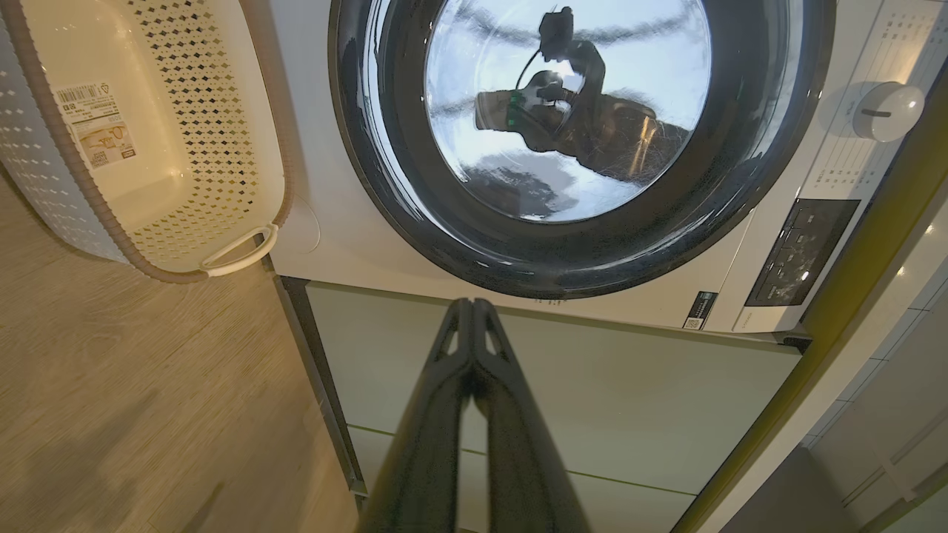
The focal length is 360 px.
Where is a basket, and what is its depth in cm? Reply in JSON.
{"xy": [221, 147], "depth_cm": 45.4}
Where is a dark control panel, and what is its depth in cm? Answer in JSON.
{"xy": [803, 252], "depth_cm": 41.9}
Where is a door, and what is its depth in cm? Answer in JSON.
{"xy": [577, 252], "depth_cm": 45.5}
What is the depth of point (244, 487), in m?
0.636
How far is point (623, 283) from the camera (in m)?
0.445
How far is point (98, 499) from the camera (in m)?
0.395
